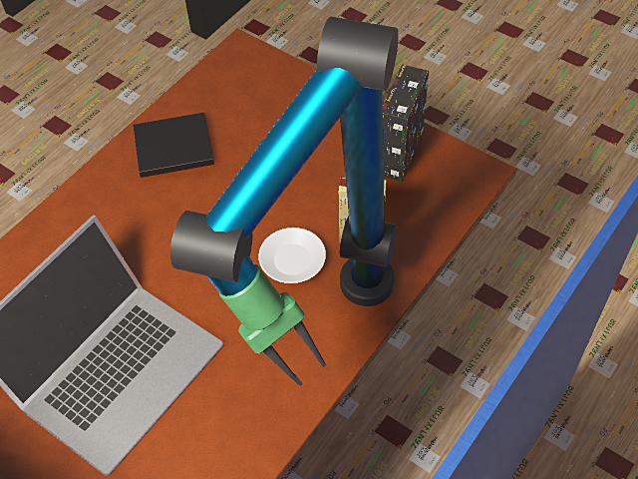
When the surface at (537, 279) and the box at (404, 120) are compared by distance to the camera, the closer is the box at (404, 120).
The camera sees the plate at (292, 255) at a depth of 1.94 meters.
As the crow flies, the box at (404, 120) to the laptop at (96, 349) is 0.79 meters.
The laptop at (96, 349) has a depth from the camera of 1.81 meters.
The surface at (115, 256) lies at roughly 1.83 meters from the camera.
